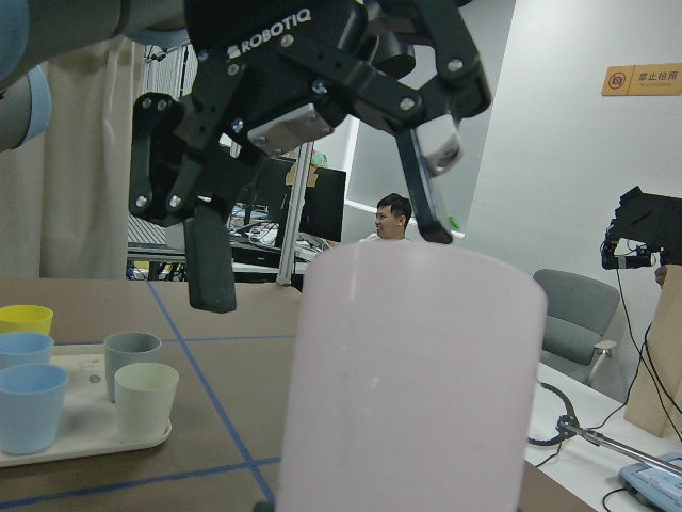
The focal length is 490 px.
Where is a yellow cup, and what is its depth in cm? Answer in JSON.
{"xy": [17, 319], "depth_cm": 75.0}
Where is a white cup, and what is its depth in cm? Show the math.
Pixel: (145, 386)
Endpoints: (146, 363), (146, 441)
Size in pixels = 441 - 363 = 78 px
Actual size ≈ 9.7 cm
Distance = focal length × actual size / size in pixels = 490 × 9.7 / 78 = 60.9 cm
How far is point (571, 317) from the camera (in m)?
2.58
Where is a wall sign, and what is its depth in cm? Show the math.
Pixel: (650, 79)
Endpoints: (641, 65), (642, 94)
Size in pixels = √((642 - 641)² + (94 - 65)²) = 29 px
Actual size ≈ 15.0 cm
Distance = focal length × actual size / size in pixels = 490 × 15.0 / 29 = 253.4 cm
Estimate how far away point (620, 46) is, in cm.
257.2
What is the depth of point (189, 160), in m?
0.23
